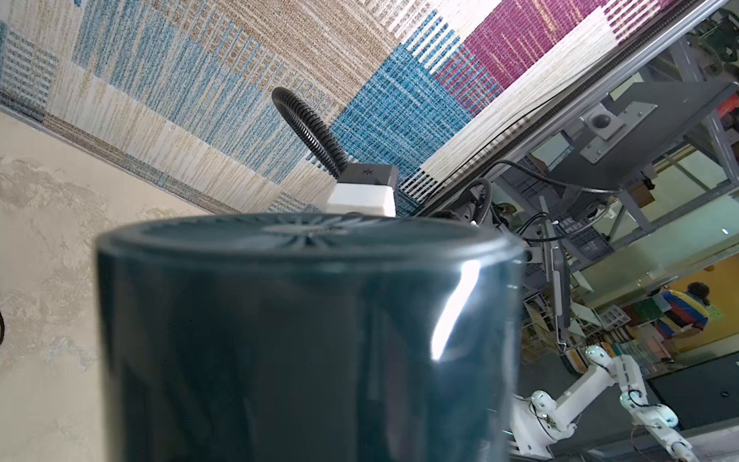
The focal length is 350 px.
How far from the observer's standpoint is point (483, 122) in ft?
2.267

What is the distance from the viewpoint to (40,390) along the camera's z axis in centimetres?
31.5

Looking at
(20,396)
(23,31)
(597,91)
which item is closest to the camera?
(20,396)

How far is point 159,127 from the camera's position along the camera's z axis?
1.851ft

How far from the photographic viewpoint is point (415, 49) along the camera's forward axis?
571 millimetres

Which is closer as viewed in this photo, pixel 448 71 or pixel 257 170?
pixel 448 71

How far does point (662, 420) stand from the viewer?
834 mm

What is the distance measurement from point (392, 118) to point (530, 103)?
248mm

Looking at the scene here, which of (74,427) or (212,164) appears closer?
(74,427)

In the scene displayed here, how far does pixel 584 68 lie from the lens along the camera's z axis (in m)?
0.662

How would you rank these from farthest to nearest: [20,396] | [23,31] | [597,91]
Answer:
[597,91] → [23,31] → [20,396]

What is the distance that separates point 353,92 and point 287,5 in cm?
16.2

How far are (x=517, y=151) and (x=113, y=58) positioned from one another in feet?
2.388

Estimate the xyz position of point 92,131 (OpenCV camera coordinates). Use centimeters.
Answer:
(-49.3, -16.8, 54.3)

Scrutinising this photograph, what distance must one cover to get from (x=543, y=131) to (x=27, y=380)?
0.857 metres

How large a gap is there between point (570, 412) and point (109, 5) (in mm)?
1268

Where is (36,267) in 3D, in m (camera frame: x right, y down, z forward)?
(-0.420, 0.043, 0.370)

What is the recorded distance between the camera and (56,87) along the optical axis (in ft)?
1.596

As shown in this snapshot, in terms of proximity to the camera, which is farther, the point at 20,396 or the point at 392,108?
the point at 392,108

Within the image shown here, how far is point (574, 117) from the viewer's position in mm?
708

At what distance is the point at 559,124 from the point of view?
28.12 inches

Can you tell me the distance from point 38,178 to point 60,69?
0.572 feet

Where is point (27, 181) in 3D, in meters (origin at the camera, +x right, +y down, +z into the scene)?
(-0.484, -0.067, 0.413)
